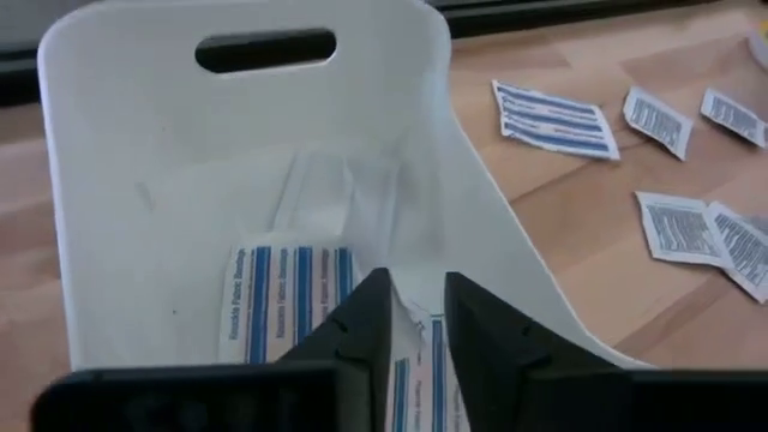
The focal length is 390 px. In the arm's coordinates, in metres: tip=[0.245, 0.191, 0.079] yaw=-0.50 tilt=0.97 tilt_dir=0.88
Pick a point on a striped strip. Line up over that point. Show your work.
Striped strip: pixel (257, 317)
Spot straight below the gripper: (368, 351)
Offset right in the picture ≈ -0.048 m
Offset up in the picture ≈ 0.010 m
Picture right, in the arm's axes = (cos(yaw), sin(yaw)) = (cos(-0.50), sin(-0.50)) = (0.878, -0.479)
Picture up, in the arm's axes = (-sin(yaw), cos(yaw)) = (0.479, 0.878)
Move = offset right × picture right + offset up × picture up = -0.048 × (0.878, -0.479) + 0.010 × (0.479, 0.878) = (-0.037, 0.032) m
Target = tip + move = (0.245, 0.191) + (-0.037, 0.032) = (0.208, 0.223) m
Length of the move = √((-0.037)² + 0.032²) = 0.049 m
Lined up before moving (within 0.02 m)? 0.049 ≥ 0.02, so no
